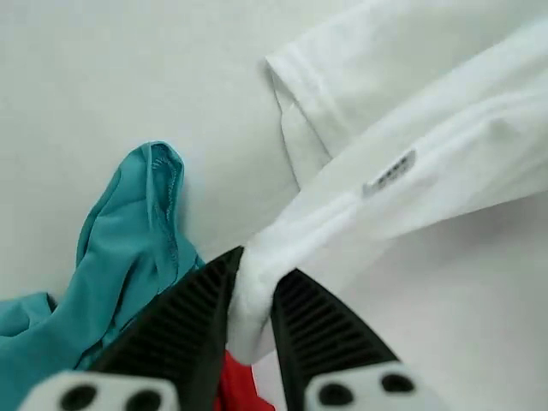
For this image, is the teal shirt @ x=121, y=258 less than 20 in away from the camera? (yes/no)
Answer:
Yes.
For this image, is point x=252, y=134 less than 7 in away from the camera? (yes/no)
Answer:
No.
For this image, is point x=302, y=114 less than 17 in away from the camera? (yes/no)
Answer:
Yes.
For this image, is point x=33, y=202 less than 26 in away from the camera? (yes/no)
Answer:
Yes.
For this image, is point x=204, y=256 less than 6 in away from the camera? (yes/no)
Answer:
No.
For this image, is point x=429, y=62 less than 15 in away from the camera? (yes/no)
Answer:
Yes.
